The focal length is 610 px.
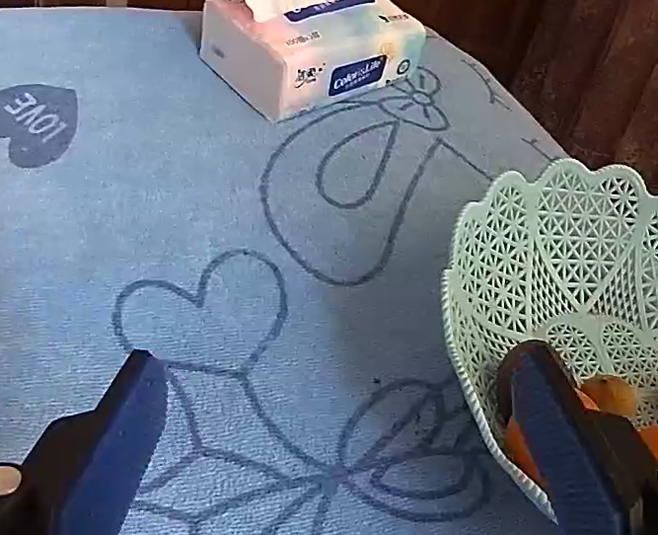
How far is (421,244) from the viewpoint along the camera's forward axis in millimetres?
309

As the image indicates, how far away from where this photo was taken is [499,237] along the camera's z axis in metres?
0.278

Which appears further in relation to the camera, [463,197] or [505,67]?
[505,67]

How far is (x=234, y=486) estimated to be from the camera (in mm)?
205

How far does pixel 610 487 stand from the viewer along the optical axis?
0.076 meters

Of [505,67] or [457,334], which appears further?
[505,67]

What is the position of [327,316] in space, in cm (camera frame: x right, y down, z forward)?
(-0.1, 2.1, 26.6)

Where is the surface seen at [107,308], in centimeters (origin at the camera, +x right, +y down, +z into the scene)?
(-9.2, 1.9, 24.2)

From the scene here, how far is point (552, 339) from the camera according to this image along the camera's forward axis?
0.283m

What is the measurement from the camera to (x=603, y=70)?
779 millimetres

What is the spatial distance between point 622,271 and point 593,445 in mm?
251

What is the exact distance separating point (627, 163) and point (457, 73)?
48.0 centimetres

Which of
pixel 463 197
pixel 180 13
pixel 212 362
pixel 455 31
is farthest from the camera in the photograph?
pixel 455 31

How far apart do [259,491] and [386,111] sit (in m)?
0.267

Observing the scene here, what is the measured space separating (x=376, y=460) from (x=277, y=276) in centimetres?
9.5

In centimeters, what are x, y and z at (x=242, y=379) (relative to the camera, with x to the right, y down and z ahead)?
(-3.4, 4.4, 23.5)

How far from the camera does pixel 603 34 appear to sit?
30.95 inches

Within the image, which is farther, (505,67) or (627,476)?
(505,67)

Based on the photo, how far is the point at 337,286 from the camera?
27.9 centimetres

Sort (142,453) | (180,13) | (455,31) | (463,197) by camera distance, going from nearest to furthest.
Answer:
(142,453) → (463,197) → (180,13) → (455,31)

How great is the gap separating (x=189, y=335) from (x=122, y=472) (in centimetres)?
15.2

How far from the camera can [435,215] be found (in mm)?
327

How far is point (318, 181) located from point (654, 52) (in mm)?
643
